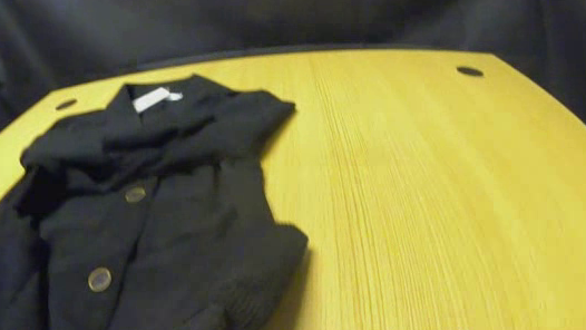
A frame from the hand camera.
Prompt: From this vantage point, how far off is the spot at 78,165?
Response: Approximately 32.7 cm.

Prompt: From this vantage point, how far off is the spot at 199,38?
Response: Approximately 90.6 cm.

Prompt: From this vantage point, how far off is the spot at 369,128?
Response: Approximately 45.8 cm.

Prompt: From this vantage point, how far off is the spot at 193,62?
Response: Approximately 94.4 cm.

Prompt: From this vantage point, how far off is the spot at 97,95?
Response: Approximately 69.5 cm.

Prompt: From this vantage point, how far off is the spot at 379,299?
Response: Approximately 22.3 cm.

